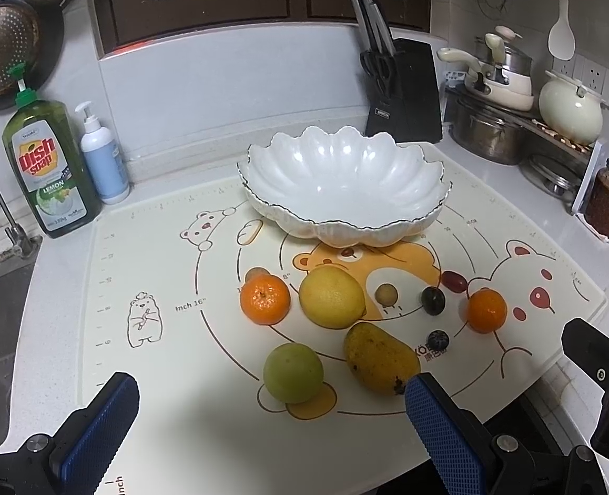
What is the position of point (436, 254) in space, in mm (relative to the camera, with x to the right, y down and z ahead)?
(169, 6, 390)

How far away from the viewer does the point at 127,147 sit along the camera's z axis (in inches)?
20.13

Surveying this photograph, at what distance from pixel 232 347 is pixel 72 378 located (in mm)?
175

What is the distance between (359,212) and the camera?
0.450 metres

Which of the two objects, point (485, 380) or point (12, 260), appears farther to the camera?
point (12, 260)

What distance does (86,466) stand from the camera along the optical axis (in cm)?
5.5

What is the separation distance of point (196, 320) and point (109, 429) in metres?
0.245

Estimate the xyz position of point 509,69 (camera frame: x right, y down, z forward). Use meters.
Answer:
(0.451, -0.396, 0.521)

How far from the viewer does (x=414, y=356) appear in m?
0.242

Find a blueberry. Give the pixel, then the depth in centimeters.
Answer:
(437, 340), 27.8 centimeters

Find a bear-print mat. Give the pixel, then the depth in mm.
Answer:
(181,346), 284 mm

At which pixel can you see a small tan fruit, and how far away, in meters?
(387, 292), 0.317 meters

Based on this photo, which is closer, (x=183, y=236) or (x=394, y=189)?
(x=183, y=236)

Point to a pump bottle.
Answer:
(102, 157)

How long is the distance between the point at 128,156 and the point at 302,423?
0.537 metres

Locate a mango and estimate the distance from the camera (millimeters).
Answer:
(377, 358), 241 millimeters

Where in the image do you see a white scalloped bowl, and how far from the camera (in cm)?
[343, 189], 50.0 cm

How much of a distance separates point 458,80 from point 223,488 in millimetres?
886

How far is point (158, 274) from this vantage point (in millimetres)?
360

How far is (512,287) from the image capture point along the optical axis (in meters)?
0.347

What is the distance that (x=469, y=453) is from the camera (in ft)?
0.202

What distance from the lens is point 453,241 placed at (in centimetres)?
41.3

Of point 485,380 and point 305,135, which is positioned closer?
point 485,380
